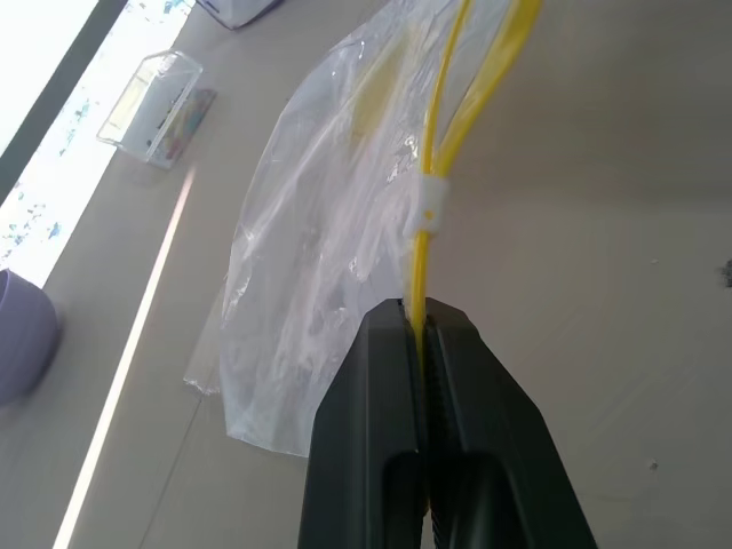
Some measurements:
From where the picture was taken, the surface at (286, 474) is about 6 inches away.
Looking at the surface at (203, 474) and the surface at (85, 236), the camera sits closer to the surface at (203, 474).
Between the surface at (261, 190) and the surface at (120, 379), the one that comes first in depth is the surface at (261, 190).
